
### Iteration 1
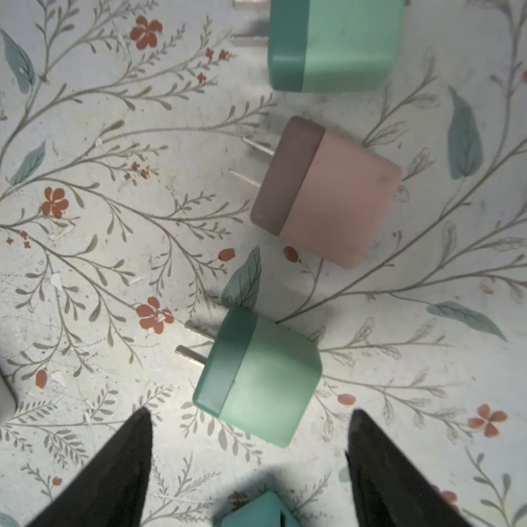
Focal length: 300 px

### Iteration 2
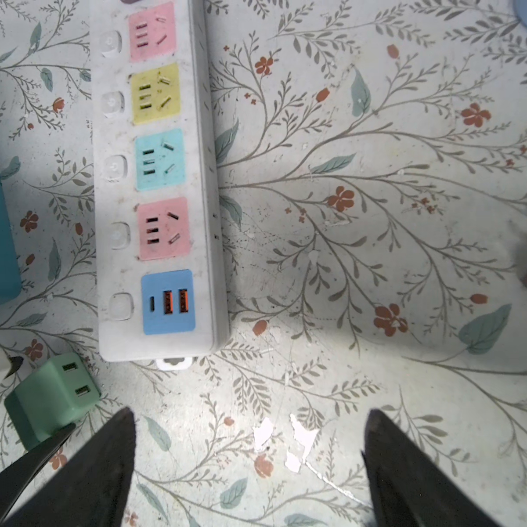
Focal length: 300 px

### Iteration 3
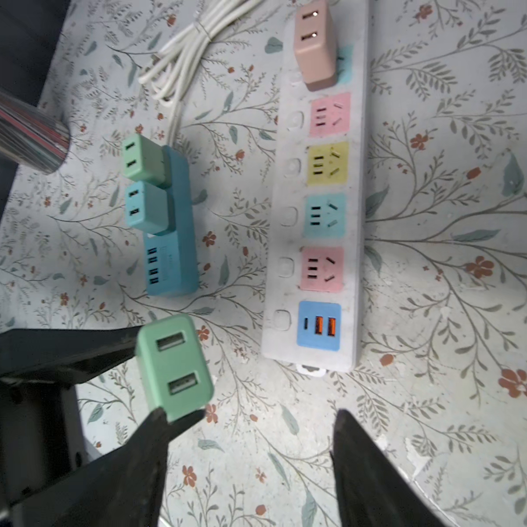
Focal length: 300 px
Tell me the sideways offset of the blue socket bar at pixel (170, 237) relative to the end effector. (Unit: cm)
8.2 centimeters to the left.
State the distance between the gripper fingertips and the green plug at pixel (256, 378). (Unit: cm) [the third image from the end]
2.8 centimeters.
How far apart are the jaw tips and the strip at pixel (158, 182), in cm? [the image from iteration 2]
14.3 centimeters.
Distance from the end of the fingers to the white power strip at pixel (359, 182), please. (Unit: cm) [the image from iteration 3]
19.8 centimeters.
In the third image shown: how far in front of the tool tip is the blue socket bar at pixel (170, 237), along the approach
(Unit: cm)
23.0 centimeters.
